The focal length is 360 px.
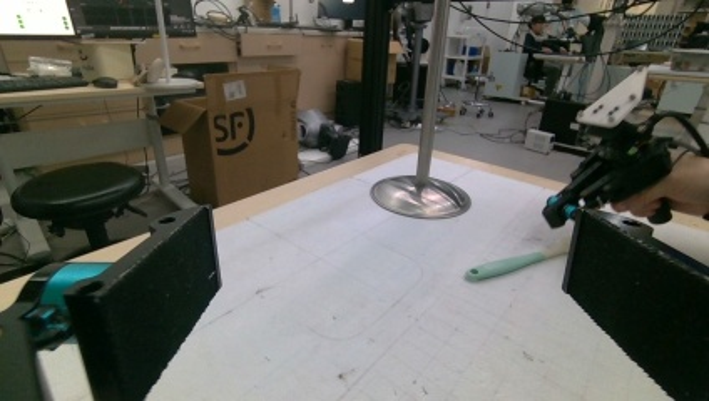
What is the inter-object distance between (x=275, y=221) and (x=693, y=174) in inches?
18.29

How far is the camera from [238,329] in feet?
0.972

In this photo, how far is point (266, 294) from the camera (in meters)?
0.338

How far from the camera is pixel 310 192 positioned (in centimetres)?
56.2

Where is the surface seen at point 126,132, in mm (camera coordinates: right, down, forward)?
(-1097, -326, 1730)

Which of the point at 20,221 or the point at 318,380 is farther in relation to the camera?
the point at 20,221

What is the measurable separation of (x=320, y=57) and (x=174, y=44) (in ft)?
4.282

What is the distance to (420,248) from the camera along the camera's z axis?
426 mm

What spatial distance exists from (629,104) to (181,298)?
44.0cm

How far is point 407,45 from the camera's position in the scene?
3.867m

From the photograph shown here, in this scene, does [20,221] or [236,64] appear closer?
[20,221]

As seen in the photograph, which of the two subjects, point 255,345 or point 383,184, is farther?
point 383,184

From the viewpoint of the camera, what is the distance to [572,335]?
0.309m

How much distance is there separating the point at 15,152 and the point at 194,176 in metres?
0.690

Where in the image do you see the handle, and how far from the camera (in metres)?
(509,266), 0.388 metres

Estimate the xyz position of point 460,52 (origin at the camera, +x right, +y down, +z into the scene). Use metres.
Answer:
(1.349, -1.890, 4.610)

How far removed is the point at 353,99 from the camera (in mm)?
3382

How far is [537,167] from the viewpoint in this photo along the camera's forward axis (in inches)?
109.22
